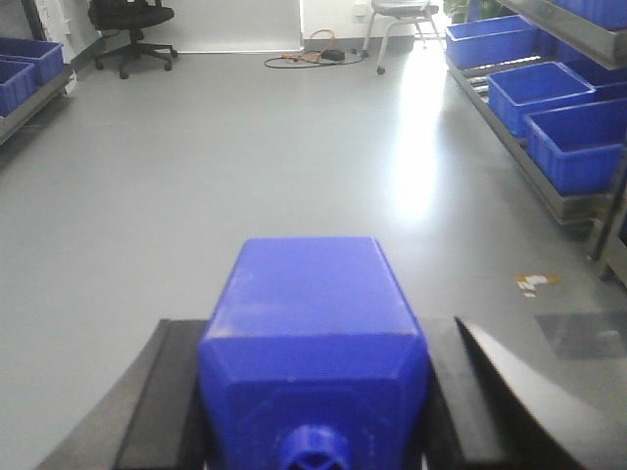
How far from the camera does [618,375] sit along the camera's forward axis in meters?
1.299

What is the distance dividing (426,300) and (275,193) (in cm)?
86.5

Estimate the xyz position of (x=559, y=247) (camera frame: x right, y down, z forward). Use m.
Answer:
(0.888, 0.100, 1.746)

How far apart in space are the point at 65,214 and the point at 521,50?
8.017 ft

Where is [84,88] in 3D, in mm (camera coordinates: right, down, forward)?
(-1559, -902, 3369)

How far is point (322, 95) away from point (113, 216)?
5.163 feet

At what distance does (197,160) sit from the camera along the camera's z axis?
7.970ft

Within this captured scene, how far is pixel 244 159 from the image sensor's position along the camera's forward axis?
2416mm

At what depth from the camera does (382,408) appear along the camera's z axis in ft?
0.255

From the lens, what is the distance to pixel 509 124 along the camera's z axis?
79.25 inches

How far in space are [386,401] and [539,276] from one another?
5.658 ft

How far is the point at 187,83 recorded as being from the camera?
3.367 metres

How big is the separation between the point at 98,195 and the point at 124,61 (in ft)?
5.949

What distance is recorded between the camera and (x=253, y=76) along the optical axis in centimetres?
343.9

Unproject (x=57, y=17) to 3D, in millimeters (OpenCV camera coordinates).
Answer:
(-1711, -1366, 3299)

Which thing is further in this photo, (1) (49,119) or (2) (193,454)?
(1) (49,119)

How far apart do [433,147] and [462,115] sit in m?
0.442

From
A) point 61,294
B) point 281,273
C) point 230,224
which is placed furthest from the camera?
point 230,224

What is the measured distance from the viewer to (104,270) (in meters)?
1.756

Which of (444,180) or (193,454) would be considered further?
(444,180)

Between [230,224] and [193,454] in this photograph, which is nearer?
[193,454]

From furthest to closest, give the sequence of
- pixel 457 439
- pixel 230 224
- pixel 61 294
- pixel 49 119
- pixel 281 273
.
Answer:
pixel 49 119 > pixel 230 224 > pixel 61 294 > pixel 281 273 > pixel 457 439

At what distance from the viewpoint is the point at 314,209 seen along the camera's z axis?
201.9 centimetres
